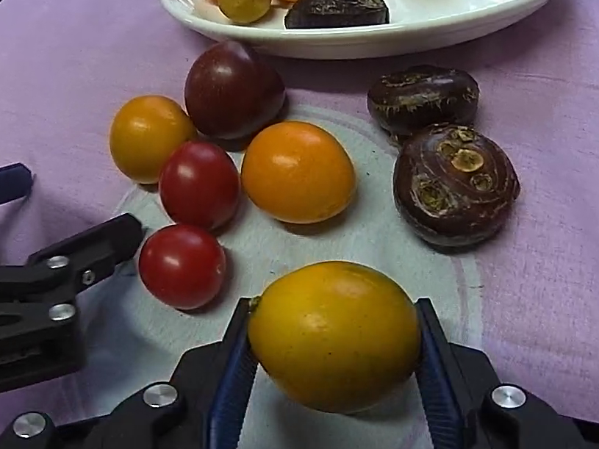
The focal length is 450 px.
how far away is the white plate @ (x=518, y=5) from the camera in this shot
Round it.
16 cm
I want to know how far the yellow fruit @ (x=336, y=336) is from the white plate @ (x=518, y=5). Round it.
14 cm
will need to grip the yellow fruit @ (x=336, y=336), how wide is it
Round it.
4 cm
